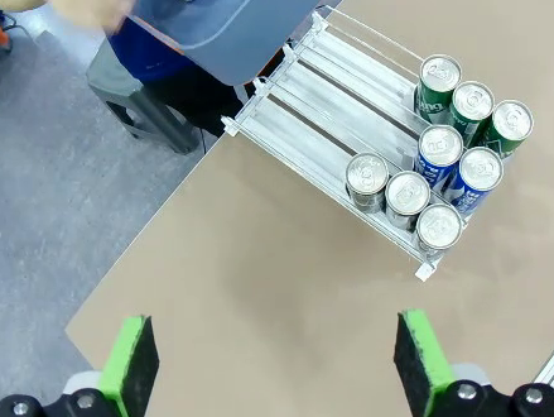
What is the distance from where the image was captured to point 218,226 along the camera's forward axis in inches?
26.64

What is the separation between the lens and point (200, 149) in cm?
168.7

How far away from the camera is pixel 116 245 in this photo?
66.03 inches

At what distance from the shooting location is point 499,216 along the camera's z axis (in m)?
0.591

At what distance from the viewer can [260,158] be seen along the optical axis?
0.685 metres

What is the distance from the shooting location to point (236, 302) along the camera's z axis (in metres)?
0.648

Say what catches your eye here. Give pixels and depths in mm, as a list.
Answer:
- lanes (308,95): 685 mm

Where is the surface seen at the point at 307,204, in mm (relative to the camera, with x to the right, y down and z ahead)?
(44, -6, 655)

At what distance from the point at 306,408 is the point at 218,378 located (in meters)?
0.133

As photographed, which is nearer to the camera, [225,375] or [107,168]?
[225,375]

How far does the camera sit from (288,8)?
438mm

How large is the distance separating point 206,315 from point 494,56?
597mm

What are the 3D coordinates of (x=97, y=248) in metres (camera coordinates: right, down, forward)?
(-0.702, 0.162, 1.691)

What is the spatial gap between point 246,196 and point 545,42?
21.69 inches

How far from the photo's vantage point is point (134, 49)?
0.728 m

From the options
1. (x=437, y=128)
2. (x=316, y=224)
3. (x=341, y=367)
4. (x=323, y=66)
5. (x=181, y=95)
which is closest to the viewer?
(x=437, y=128)

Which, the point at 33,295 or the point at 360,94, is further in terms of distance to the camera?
the point at 33,295

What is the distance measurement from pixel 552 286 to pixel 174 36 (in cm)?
59.9
